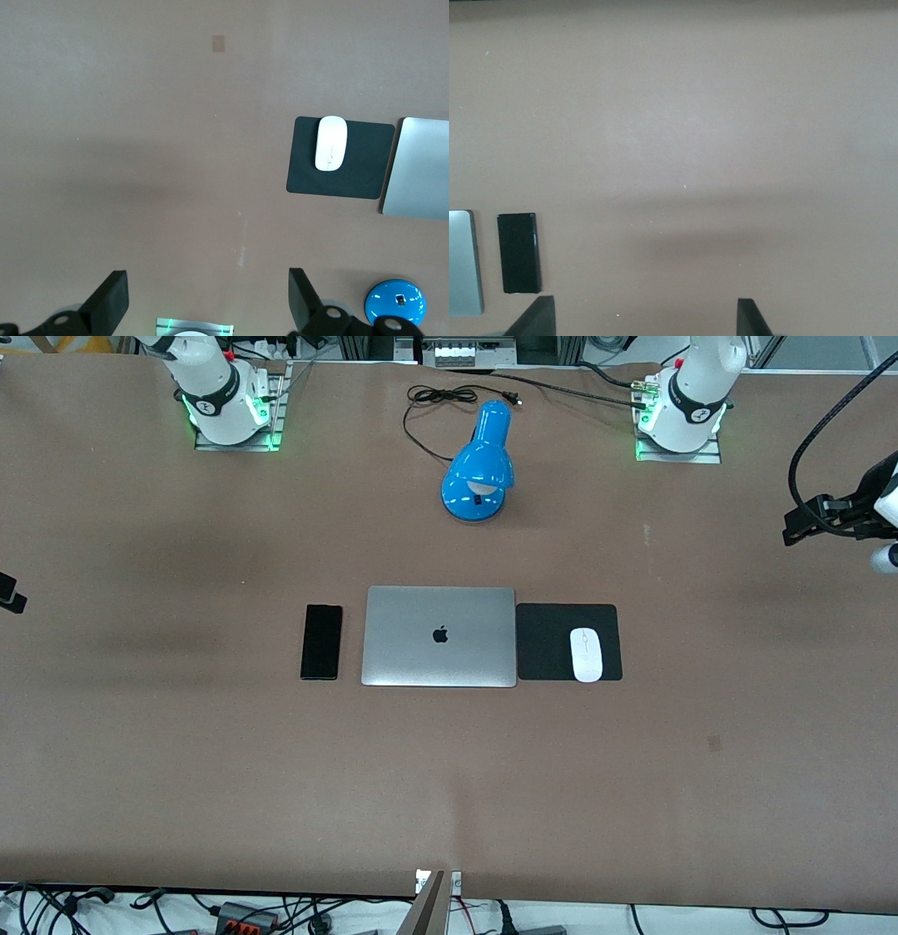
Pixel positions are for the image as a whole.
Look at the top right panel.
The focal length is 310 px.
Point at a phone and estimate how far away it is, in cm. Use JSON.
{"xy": [520, 252], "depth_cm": 58.8}
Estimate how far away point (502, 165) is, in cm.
57.7
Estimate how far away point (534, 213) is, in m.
0.584
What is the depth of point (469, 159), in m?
0.577
